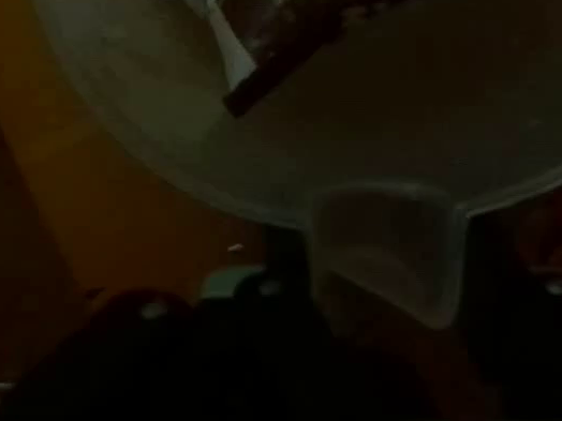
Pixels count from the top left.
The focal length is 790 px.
### Report the depth value at the spot at (130,225). Roughly is fine. Don't use digits.
twenty-eight centimetres

### Between the spot at (461,123) and the spot at (427,270), what's the distance? Roughly is fine. Don't use digits.
five centimetres

### How far back from the lens is the spot at (460,358)? Roughly is fine. Don't use digits.
thirty-two centimetres

### Does the camera see the spot at (211,260) from a shorter distance than the spot at (427,270)?
nope

### I'm trying to tell which is farther from the camera, the spot at (461,123) or the spot at (558,219).
the spot at (558,219)

